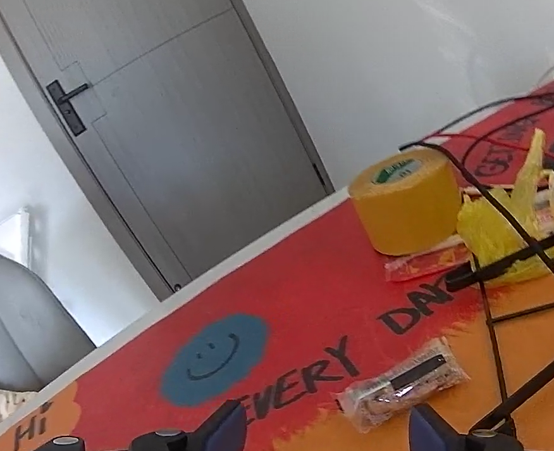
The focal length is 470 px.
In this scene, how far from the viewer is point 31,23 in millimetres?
1482

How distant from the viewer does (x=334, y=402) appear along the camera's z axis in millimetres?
248

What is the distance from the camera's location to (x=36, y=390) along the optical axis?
82.8cm

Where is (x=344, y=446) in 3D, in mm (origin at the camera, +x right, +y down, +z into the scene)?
(33, 111, 218)

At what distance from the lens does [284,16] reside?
1.42 metres

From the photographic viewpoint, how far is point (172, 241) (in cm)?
188.6

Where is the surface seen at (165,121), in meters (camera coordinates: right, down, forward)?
(-0.428, -0.404, 1.751)

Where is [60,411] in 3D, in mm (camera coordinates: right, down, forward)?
(-209, 165, 387)

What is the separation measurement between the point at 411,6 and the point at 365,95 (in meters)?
0.42

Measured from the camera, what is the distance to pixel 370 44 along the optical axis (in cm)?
105.1

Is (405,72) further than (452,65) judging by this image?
Yes

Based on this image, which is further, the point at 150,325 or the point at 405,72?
the point at 405,72

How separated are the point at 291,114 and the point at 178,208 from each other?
58.4cm

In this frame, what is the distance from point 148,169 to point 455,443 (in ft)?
5.89

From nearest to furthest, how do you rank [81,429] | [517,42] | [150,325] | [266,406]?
1. [266,406]
2. [81,429]
3. [150,325]
4. [517,42]

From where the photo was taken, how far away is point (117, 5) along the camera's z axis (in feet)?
5.15

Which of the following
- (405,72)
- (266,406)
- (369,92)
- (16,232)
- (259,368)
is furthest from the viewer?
(16,232)

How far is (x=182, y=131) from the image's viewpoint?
178.1 cm

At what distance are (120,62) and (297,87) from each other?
671 millimetres

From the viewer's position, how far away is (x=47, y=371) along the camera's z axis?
835 millimetres

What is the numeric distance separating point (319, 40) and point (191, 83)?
62.4 centimetres

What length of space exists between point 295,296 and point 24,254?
5.007 ft

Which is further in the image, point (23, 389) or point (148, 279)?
point (148, 279)
